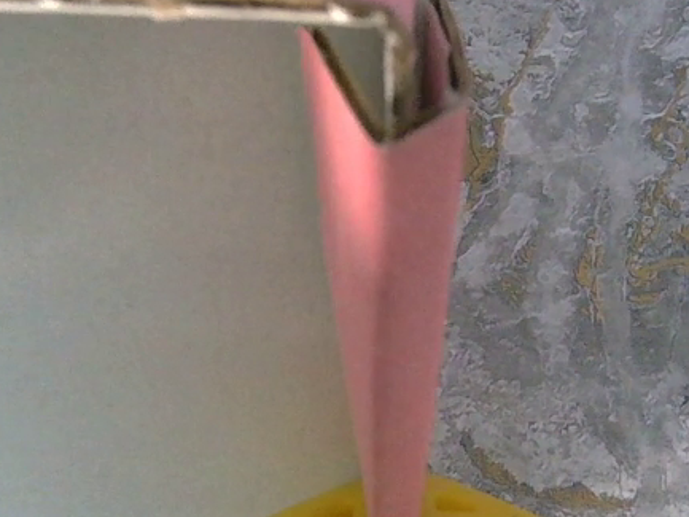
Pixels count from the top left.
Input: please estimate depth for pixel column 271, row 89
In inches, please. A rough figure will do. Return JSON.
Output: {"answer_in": 5}
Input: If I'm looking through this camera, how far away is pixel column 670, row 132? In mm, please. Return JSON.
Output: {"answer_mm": 145}
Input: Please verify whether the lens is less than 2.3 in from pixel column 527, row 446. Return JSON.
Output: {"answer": false}
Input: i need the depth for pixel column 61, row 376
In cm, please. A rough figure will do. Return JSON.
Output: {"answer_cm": 13}
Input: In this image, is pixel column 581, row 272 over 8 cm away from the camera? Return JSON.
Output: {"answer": true}
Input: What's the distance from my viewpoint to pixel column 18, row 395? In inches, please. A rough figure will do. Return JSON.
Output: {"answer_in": 5}
